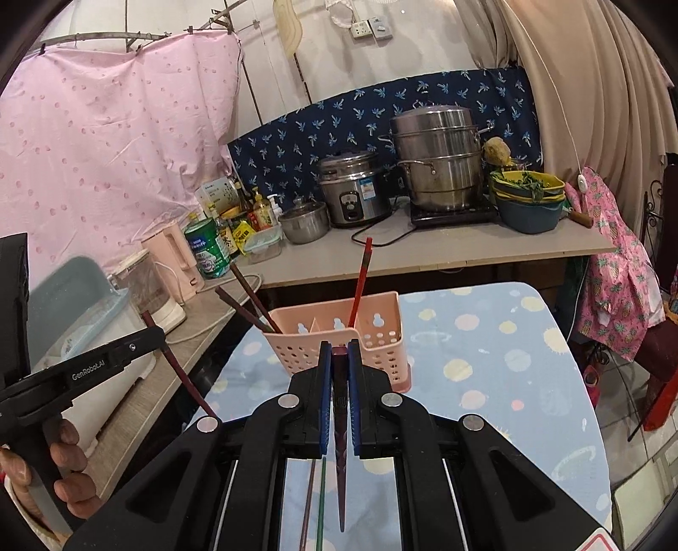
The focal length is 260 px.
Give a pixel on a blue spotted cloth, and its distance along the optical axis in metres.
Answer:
(487, 351), 0.374 metres

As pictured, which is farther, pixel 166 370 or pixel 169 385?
pixel 166 370

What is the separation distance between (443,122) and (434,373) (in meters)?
0.635

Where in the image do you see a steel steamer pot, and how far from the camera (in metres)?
[437,157], 0.641 metres

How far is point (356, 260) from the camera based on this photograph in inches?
28.08

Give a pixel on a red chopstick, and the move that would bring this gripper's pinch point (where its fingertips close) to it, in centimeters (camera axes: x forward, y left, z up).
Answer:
(359, 281), offset (21.1, -2.4, 4.1)

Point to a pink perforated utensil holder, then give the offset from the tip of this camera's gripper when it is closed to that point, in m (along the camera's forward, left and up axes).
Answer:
[340,338], offset (0.187, 0.002, -0.029)

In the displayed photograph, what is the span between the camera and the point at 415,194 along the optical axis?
78.0 cm

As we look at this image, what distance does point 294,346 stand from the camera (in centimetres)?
34.0

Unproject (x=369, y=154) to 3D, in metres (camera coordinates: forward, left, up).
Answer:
(0.837, -0.101, 0.456)

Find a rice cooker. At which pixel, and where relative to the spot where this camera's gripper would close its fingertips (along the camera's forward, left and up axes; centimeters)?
(351, 193), offset (72.8, -3.3, 34.9)

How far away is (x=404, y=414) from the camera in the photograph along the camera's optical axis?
0.221ft

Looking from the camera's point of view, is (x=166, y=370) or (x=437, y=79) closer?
(x=166, y=370)

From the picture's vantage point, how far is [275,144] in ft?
3.561

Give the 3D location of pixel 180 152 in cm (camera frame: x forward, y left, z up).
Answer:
(86.5, 68.7, 56.7)

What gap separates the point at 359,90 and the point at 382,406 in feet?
3.792

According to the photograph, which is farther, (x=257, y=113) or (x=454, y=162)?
(x=257, y=113)

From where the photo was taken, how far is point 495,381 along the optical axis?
1.054 feet

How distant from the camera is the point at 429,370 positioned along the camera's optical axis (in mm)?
385

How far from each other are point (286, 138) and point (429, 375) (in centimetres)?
112.9

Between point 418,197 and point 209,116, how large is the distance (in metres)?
1.009

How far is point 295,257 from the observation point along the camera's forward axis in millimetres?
863
